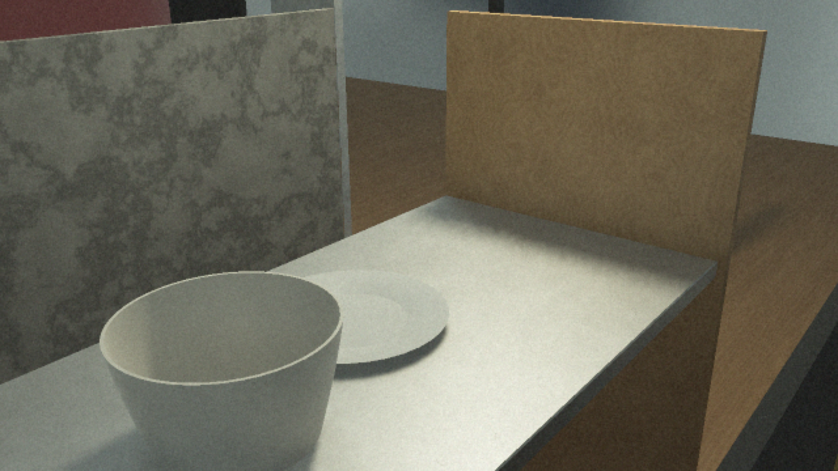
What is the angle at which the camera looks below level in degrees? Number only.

22

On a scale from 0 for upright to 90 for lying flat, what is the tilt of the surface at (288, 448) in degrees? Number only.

14

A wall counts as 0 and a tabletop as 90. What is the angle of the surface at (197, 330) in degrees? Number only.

13

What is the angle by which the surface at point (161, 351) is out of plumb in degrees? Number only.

13

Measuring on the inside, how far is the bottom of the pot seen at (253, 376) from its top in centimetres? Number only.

12.2

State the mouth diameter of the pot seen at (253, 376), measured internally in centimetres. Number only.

22.1

